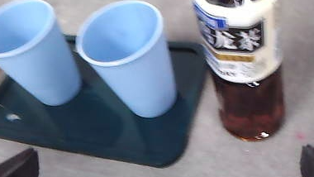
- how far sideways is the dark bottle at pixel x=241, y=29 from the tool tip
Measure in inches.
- 1.9 inches right
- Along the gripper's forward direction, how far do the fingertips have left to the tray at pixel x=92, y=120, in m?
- 0.269 metres
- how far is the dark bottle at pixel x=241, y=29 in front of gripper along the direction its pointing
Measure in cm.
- 13.6 centimetres
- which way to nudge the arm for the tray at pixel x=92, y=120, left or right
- left
